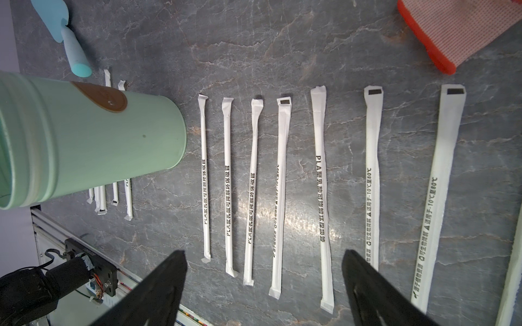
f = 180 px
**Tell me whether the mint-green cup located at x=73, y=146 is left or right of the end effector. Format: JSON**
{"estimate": "left"}

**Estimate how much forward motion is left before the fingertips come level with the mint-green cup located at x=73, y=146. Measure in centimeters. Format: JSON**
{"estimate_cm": 7.8}

